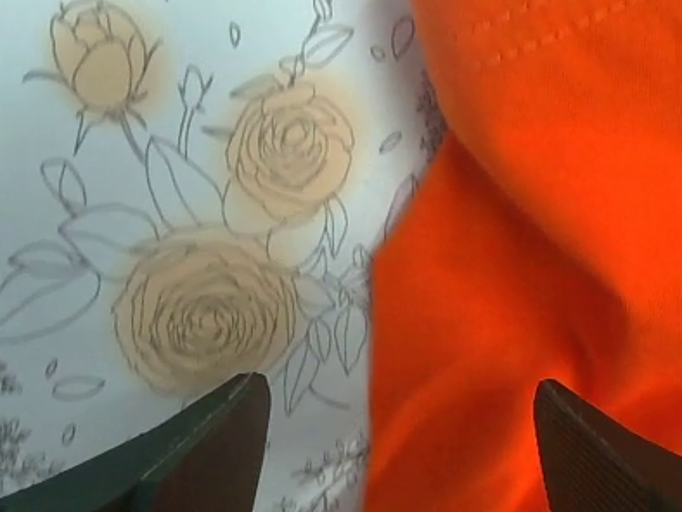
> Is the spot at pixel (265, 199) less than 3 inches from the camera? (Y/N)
N
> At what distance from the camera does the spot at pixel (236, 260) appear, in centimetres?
15.0 centimetres
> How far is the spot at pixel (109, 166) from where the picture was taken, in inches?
5.4 inches
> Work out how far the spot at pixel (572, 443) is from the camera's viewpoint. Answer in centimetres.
10.9 centimetres
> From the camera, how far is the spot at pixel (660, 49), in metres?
0.122 metres
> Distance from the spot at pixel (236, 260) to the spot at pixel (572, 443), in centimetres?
7.9 centimetres
